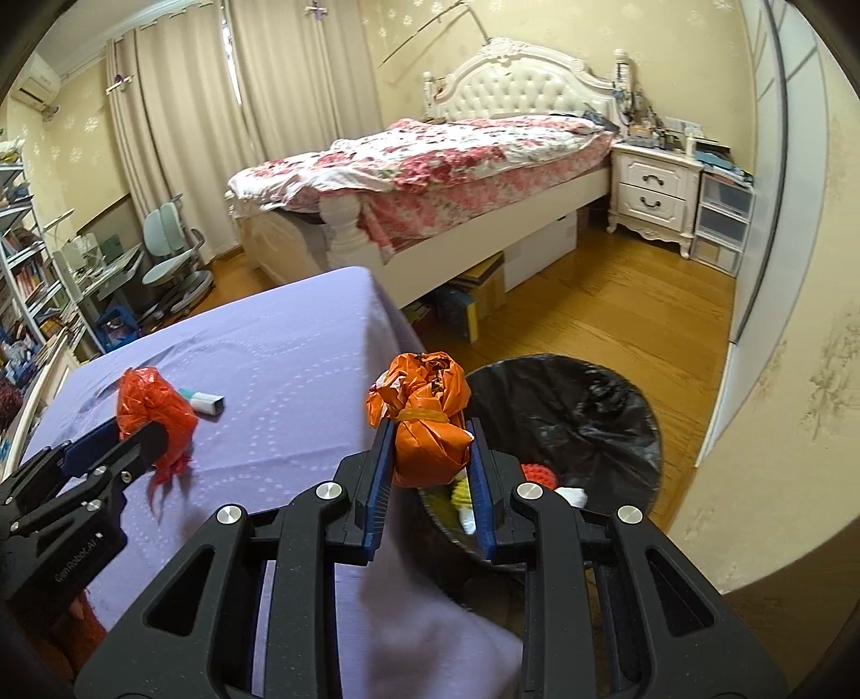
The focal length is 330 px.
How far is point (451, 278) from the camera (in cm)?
110.2
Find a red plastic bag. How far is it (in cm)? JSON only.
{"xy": [148, 399], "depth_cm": 11.5}
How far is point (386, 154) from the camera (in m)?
0.906
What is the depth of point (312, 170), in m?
0.837
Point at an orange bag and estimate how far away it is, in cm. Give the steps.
Location: (422, 391)
Opposite edges: (415, 354), (422, 486)
Size in the image = sqrt((422 - 415)^2 + (486 - 354)^2) = 132 px
Physical size ≈ 4.9 cm
Distance = focal length * physical size / size in the image = 330 * 4.9 / 132 = 12.3 cm
